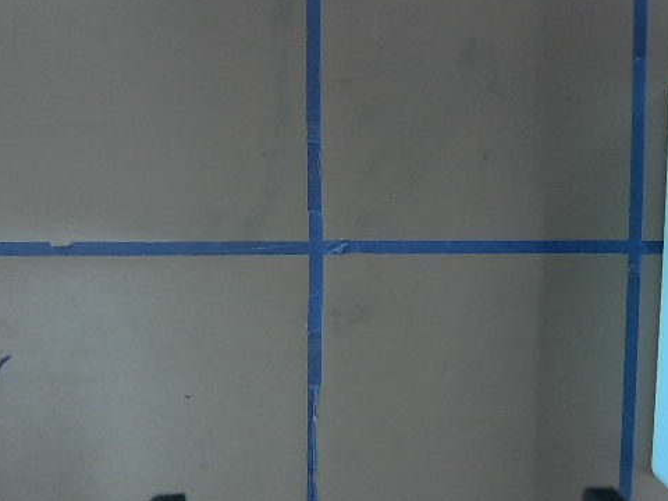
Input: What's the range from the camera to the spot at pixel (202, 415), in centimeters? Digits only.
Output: 47.4
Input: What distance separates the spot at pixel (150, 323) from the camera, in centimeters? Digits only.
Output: 46.9
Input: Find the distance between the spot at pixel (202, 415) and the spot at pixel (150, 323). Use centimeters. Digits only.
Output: 7.8
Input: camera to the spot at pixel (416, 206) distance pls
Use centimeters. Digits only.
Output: 47.0
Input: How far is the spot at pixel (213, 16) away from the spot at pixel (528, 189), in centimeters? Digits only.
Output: 25.8
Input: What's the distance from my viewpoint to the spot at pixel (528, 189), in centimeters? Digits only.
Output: 47.2
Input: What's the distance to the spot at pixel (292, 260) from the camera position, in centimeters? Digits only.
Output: 47.0
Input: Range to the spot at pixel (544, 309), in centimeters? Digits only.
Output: 47.7
